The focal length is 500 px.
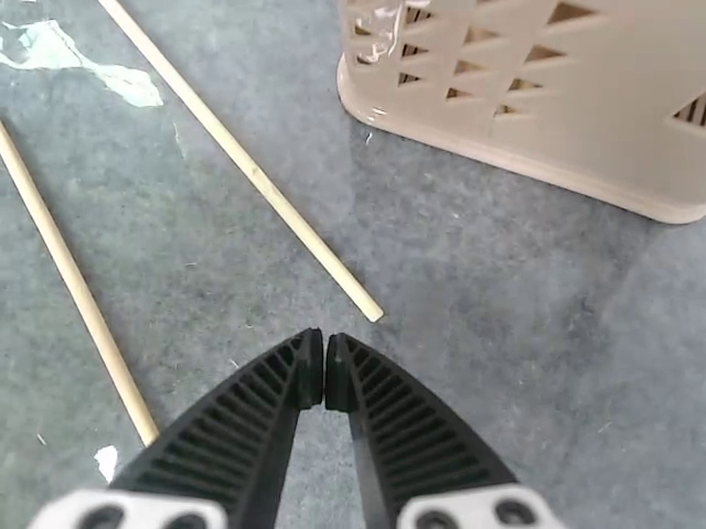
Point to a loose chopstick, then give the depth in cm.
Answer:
[243,165], 18.8 cm

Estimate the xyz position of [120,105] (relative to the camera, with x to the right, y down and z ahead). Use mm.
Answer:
(-94, -62, 193)

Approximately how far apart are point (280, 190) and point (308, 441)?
3.62 inches

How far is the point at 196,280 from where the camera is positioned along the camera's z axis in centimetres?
18.3

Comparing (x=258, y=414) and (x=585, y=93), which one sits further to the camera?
(x=585, y=93)

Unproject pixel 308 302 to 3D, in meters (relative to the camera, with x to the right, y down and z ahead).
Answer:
(-0.021, 0.014, 0.182)

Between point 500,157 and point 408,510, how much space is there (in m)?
0.139

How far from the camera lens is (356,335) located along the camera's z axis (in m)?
0.180

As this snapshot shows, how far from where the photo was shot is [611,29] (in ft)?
0.340

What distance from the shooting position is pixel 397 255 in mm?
184

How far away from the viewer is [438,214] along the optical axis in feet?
0.609

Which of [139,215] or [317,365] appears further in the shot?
[139,215]

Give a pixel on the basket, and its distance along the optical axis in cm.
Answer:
(530, 99), 14.1 cm

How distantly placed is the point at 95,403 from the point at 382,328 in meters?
0.105

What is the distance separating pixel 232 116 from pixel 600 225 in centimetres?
14.5

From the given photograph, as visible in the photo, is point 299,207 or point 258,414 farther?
point 299,207

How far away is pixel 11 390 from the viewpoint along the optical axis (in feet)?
0.584

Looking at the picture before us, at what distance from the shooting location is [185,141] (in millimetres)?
191

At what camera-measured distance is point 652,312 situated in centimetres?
17.9
